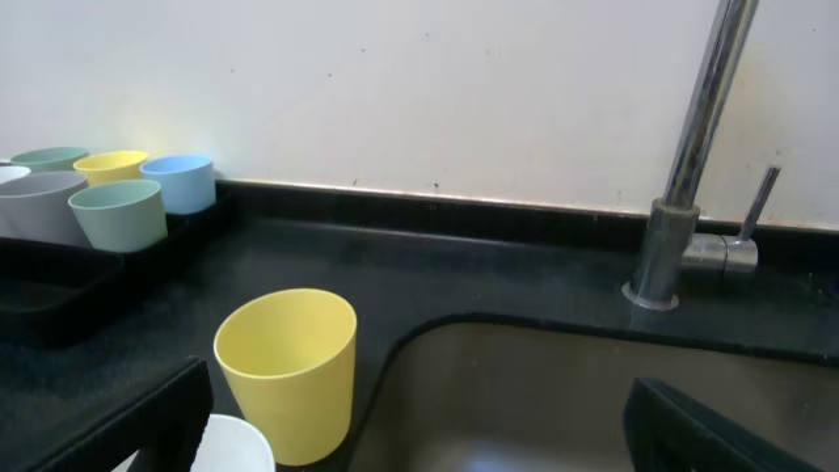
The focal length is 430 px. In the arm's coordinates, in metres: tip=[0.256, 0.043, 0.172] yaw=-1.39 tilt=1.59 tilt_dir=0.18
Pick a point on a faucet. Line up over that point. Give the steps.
Faucet: at (677, 249)
Where the gripper would land: below the picture
Offset right in the picture ≈ 0.212 m
Offset up in the picture ≈ 0.252 m
Picture right, in the arm's axes = (cos(yaw), sin(yaw)) = (cos(-1.39), sin(-1.39)) = (0.180, -0.984)
Picture up, in the arm's axes = (-sin(yaw), cos(yaw)) = (0.984, 0.180)
Move = offset right × picture right + offset up × picture up = 0.212 × (0.180, -0.984) + 0.252 × (0.984, 0.180) = (0.286, -0.163) m
Goal = tip + move = (0.256, 0.043) + (0.286, -0.163) = (0.542, -0.120) m
Distance to move = √(0.286² + (-0.163)²) = 0.329 m
Already lined up (within 0.02 m)? 0.329 ≥ 0.02, so no
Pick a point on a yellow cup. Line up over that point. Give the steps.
Yellow cup: at (283, 345)
Where the gripper would land: below the picture
Offset right in the picture ≈ -0.092 m
Offset up in the picture ≈ 0.140 m
Picture right, in the arm's axes = (cos(yaw), sin(yaw)) = (cos(-1.39), sin(-1.39)) = (0.180, -0.984)
Picture up, in the arm's axes = (-sin(yaw), cos(yaw)) = (0.984, 0.180)
Move = offset right × picture right + offset up × picture up = -0.092 × (0.180, -0.984) + 0.140 × (0.984, 0.180) = (0.121, 0.116) m
Goal = tip + move = (0.256, 0.043) + (0.121, 0.116) = (0.377, 0.159) m
Distance to move = √(0.121² + 0.116²) = 0.168 m
Already lined up (within 0.02 m)? 0.168 ≥ 0.02, so no
